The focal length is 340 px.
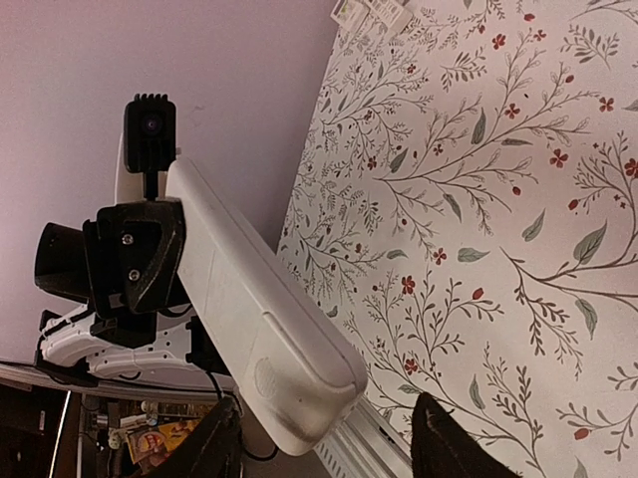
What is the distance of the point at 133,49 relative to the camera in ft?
1.57

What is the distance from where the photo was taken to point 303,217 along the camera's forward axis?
1.800ft

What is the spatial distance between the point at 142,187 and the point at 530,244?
275 mm

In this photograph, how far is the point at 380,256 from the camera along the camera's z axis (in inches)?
14.19

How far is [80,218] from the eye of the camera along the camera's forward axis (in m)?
0.51

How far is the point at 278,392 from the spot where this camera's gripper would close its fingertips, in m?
0.01

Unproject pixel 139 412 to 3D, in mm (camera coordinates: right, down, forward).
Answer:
(-505, 487, 768)

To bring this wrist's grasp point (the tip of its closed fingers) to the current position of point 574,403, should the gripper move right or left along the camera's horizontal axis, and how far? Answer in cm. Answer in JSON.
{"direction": "right", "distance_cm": 15.7}

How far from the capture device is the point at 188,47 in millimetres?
522

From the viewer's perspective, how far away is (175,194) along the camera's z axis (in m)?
0.14

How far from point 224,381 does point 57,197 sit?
52.4cm

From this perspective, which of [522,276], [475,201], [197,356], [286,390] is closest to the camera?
[286,390]

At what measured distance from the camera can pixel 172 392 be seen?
0.64 metres

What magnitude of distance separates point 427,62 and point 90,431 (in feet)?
3.46

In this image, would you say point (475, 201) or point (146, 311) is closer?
point (146, 311)

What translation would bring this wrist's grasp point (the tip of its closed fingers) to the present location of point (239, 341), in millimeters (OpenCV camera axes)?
(-29, -17, 17)

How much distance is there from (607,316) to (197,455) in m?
0.22

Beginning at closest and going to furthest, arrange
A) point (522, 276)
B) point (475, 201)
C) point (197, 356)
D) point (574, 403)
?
point (574, 403), point (522, 276), point (475, 201), point (197, 356)

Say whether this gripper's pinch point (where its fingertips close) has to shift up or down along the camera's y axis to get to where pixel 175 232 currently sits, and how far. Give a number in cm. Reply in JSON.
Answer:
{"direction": "up", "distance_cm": 5.4}

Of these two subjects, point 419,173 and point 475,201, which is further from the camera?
point 419,173

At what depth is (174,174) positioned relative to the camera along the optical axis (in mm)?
143

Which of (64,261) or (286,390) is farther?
(64,261)

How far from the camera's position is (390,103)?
389 millimetres

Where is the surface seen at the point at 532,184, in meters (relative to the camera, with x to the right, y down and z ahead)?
(0.154, -0.038, 0.214)

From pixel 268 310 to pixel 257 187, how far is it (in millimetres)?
567

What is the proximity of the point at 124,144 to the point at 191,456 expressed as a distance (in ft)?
0.68

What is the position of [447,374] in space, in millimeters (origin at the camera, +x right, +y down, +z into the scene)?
(104, 113, 252)
